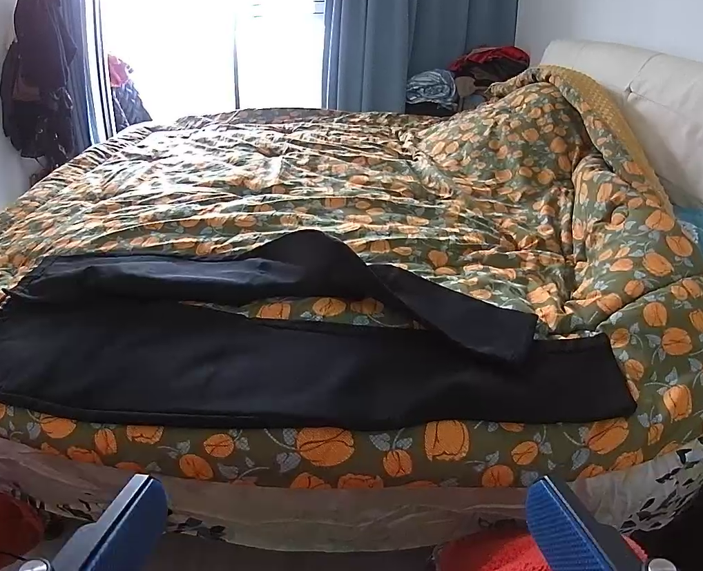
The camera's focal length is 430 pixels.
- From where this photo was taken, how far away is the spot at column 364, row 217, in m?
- Estimated at 0.871 meters.
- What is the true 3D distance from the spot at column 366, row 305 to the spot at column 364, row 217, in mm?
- roughly 339 millimeters
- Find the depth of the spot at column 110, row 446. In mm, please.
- The spot at column 110, row 446 sits about 379 millimeters away.
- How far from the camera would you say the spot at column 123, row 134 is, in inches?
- Around 66.4 inches.
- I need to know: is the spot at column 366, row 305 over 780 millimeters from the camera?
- Nope
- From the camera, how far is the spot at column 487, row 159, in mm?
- Its depth is about 1127 millimeters.
